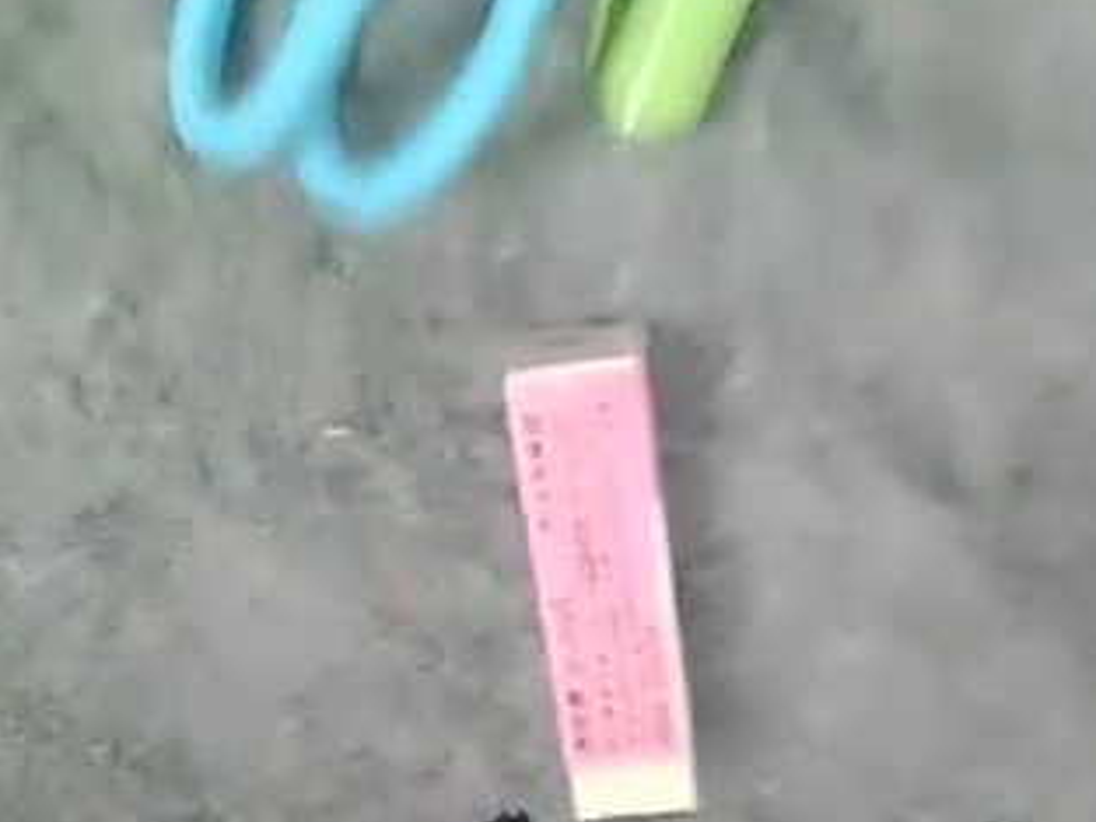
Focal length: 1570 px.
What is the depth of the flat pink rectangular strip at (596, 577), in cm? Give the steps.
Physical size ≈ 1.6 cm
Endpoints: (535, 586), (670, 567)
Size in pixels = √((670 − 535)² + (586 − 567)²) = 136 px
Depth = focal length × physical size / size in pixels = 1570 × 1.6 / 136 = 18.5 cm
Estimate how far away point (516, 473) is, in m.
0.193
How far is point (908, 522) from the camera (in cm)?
19.5
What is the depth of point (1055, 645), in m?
0.202
